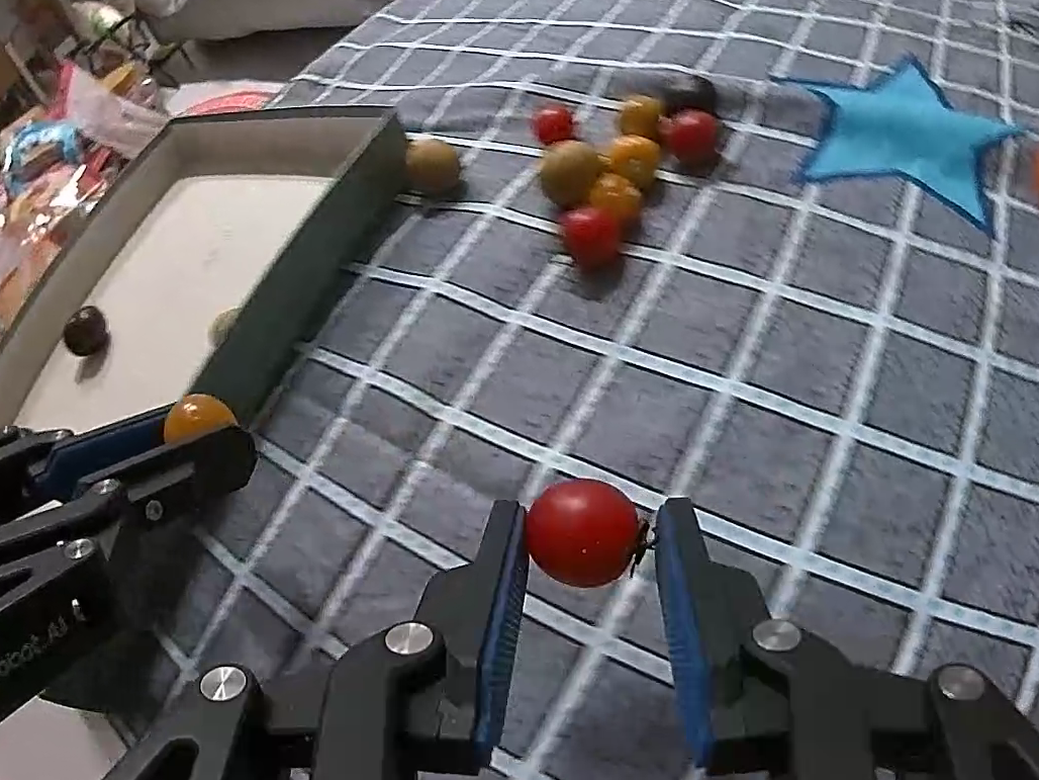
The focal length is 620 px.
To get the red tomato at (581, 531) over to the tray at (321, 241), would it have to go right or left in the image?
left

Should the tray at (321, 241) go down or up in the frame in order to reach the red tomato at (581, 531)?
down

Is the red tomato at (581, 531) broader than 4 centimeters? (yes/no)
no

Depth relative to the camera, the red tomato at (581, 531) vs the tray at (321, 241): closer or farther?
closer

